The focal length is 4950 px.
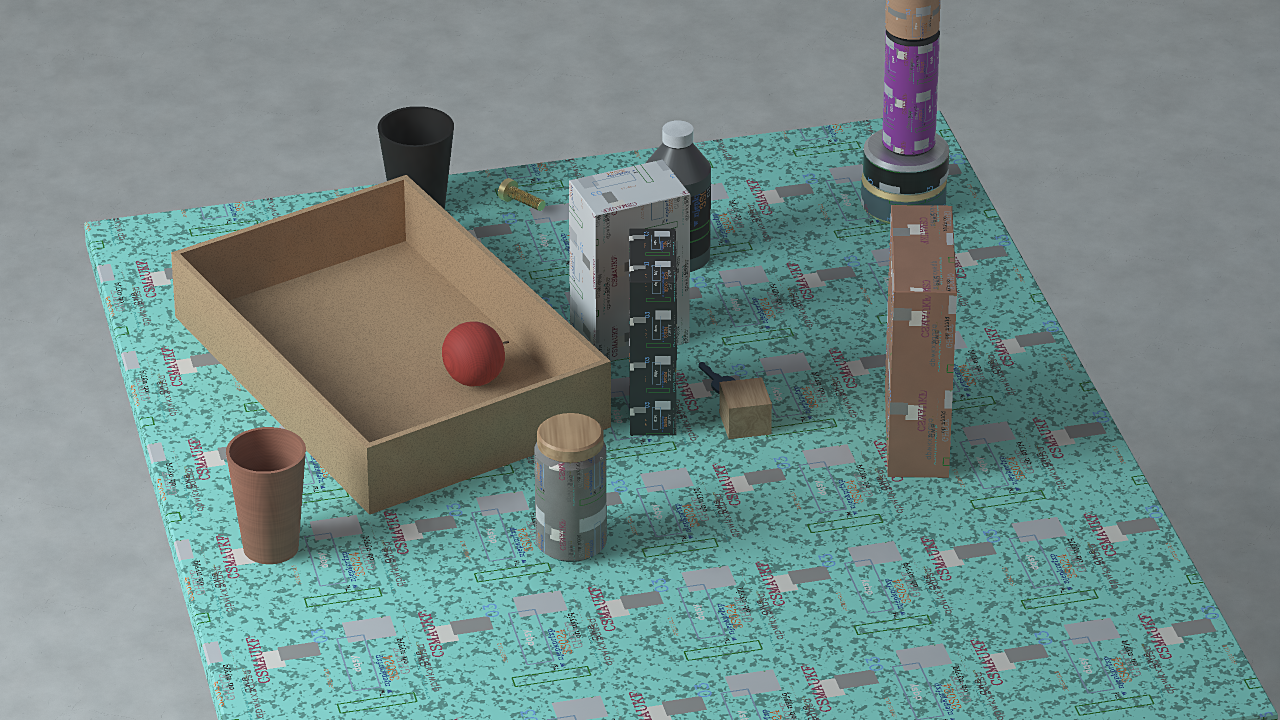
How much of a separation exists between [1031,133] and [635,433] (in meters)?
1.919

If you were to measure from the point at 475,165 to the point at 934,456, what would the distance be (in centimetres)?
191.0

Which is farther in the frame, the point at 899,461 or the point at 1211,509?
the point at 1211,509

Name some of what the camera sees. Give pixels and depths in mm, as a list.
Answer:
- block (745, 408): 4607 mm

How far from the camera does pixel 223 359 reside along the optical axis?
4.716 m

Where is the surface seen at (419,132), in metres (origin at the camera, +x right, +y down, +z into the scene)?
(-0.220, -0.227, 4.937)

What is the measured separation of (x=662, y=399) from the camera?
15.104 ft

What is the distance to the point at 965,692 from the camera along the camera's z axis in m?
4.312

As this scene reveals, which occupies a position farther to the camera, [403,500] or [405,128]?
[405,128]

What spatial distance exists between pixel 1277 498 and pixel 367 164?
4.311ft

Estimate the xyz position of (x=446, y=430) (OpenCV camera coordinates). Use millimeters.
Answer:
(-177, 64, 4526)

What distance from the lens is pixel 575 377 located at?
458.2 cm

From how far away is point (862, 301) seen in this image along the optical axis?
15.790 feet

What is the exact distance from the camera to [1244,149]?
6.406 metres

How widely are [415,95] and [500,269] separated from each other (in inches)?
71.46

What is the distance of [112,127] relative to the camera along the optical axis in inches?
253.96

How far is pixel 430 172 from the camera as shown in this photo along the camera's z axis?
489.0 centimetres

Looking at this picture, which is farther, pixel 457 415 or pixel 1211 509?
pixel 1211 509
